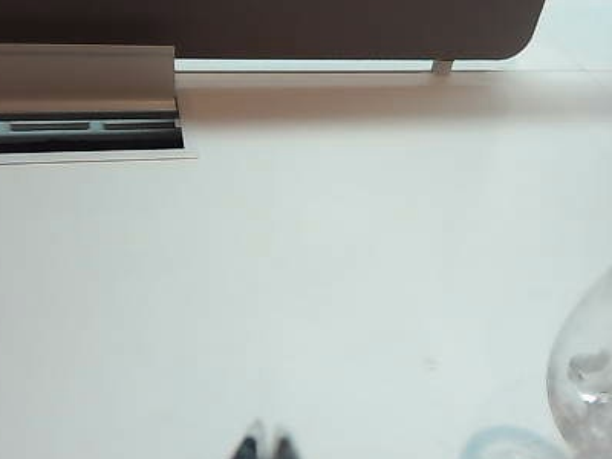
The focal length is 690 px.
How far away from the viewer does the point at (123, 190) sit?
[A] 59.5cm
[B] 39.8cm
A
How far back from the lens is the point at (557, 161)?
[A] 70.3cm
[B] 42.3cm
A
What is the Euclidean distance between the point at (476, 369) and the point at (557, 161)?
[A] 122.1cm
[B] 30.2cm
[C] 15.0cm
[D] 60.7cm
B
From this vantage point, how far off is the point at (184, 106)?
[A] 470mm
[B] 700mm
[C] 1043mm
B
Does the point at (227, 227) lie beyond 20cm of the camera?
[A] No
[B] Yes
B
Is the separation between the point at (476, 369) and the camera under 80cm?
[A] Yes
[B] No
A
